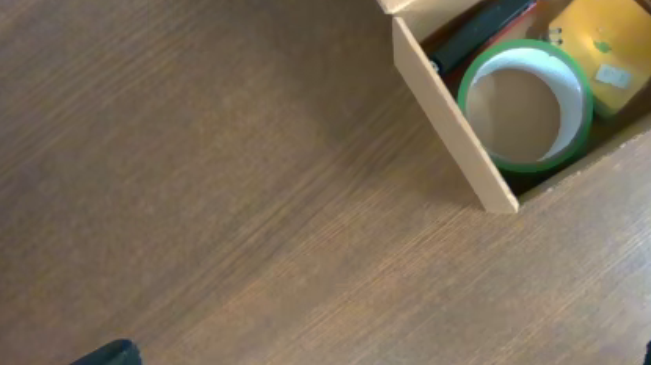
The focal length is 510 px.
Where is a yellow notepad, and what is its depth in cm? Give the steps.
Location: (606, 32)
Opposite edges: (567, 8), (645, 83)
Size in the image = √((645 − 567)² + (83 − 8)²) = 108 px
Real size ≈ 7.9 cm
Distance from the camera = focal length × real size / size in the image = 510 × 7.9 / 108 = 37.3 cm
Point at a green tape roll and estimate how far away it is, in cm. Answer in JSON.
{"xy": [529, 57], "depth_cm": 34.4}
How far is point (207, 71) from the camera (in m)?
0.39
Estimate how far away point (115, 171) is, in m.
0.39
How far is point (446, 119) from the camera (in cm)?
31.2
